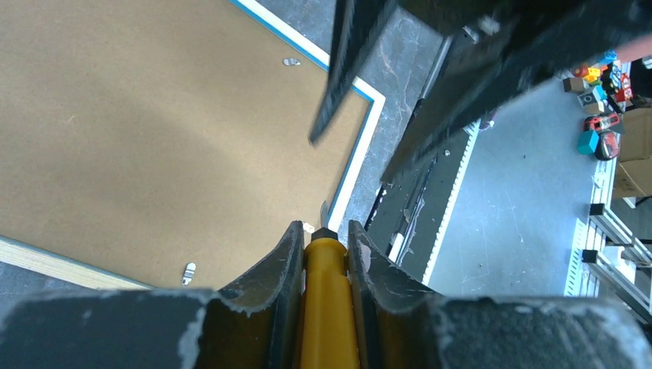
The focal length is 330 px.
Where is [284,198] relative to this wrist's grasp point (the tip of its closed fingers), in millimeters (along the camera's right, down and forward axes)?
(-52, -4, 229)

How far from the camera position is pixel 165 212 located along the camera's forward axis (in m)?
0.317

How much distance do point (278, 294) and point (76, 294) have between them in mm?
41

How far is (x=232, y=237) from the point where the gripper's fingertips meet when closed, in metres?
0.223

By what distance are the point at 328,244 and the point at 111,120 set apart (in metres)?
0.290

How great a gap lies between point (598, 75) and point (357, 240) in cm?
87.6

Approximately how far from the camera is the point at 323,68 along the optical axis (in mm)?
421

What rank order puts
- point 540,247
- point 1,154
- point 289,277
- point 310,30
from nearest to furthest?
point 289,277
point 1,154
point 310,30
point 540,247

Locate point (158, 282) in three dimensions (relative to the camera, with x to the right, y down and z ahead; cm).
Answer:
(-16.1, 9.0, 30.7)

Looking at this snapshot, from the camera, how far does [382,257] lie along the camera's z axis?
100 mm

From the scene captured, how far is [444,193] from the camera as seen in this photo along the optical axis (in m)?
0.512

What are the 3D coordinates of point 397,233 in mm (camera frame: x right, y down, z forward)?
(92, 66, 460)

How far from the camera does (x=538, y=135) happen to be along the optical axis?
0.655 meters

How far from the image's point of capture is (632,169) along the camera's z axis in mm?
1856

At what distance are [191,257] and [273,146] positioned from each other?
0.146 meters

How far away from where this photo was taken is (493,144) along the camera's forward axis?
0.584m

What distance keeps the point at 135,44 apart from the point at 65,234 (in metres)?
0.186

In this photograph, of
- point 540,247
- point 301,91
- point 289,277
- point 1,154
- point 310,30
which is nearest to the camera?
point 289,277

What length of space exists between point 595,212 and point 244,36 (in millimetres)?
765

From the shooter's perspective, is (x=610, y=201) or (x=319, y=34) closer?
(x=319, y=34)

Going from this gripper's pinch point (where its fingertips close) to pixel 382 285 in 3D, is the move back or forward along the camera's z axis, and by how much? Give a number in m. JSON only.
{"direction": "back", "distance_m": 0.070}

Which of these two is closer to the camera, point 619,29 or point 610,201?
point 619,29

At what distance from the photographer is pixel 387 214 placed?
456 mm

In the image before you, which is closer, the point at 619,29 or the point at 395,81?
the point at 619,29

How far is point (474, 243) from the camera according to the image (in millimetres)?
531

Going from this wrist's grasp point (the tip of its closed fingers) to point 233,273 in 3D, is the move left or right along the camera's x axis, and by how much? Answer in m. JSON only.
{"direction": "left", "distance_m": 0.099}

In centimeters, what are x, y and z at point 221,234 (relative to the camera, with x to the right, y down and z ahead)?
(-11.2, 5.0, 34.0)
